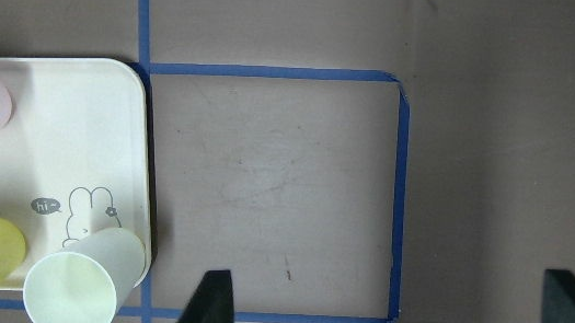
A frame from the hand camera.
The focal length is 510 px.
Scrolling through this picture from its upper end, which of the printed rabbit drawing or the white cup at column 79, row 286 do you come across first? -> the printed rabbit drawing
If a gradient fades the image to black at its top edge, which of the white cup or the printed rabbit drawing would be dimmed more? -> the printed rabbit drawing
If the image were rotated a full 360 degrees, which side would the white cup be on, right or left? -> left
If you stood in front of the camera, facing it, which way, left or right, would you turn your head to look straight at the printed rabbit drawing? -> right
